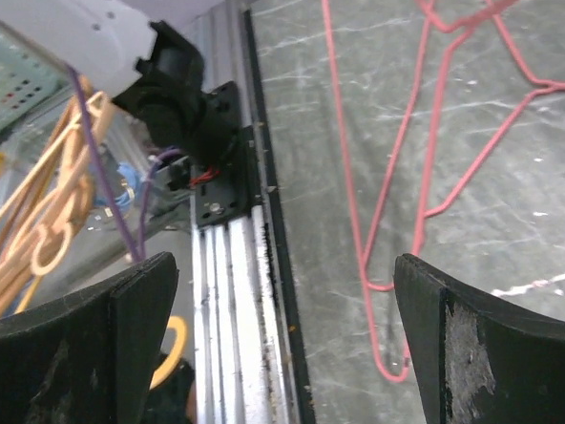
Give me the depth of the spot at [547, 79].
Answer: 310 millimeters
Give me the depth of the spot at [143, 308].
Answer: 119 millimeters
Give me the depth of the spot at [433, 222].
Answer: 307 millimeters
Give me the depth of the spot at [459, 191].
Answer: 304 millimeters
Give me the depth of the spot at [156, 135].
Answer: 370 millimeters
